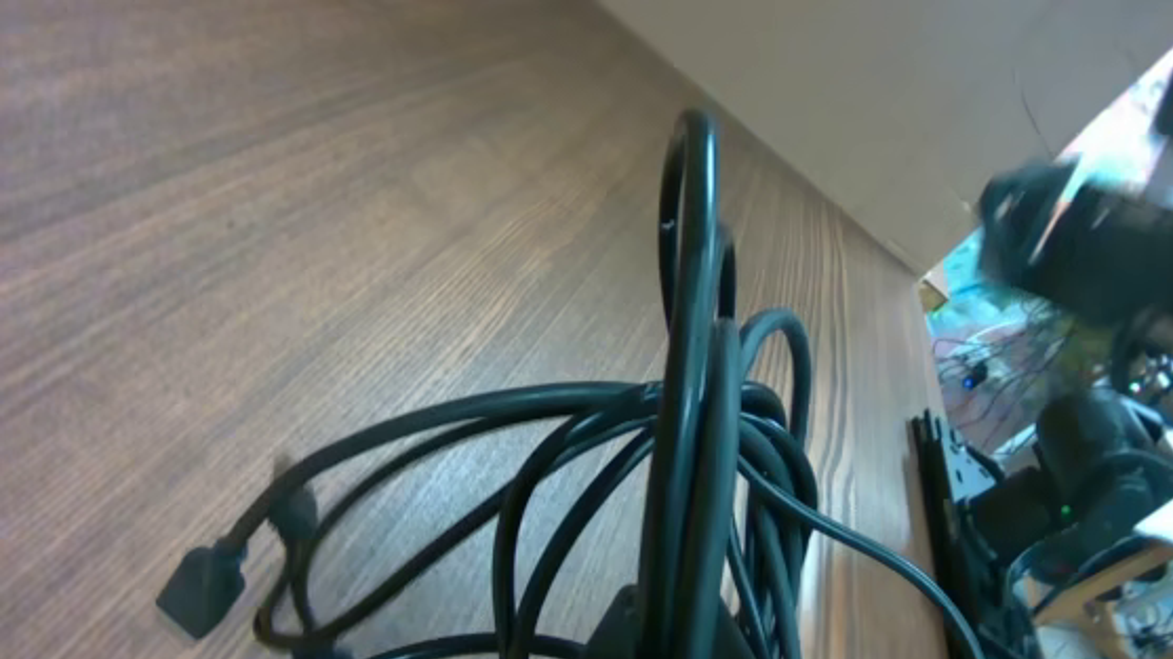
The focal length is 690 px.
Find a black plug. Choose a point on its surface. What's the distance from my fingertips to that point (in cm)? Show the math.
Where the fingertips would meet: at (668, 623), depth ≈ 9.5 cm
Black plug: at (203, 588), depth ≈ 21.2 cm
Forward = object depth − fingertip depth = 21.2 − 9.5 = 11.7 cm
Right of the fingertips ≈ -14.7 cm
Down from the fingertips ≈ 3.1 cm
Total distance = √(forward² + right² + down²) = √(11.7² + (-14.7)² + 3.1²) = 19.0 cm
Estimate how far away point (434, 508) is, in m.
0.279
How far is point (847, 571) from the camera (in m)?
0.427
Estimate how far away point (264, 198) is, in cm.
32.4
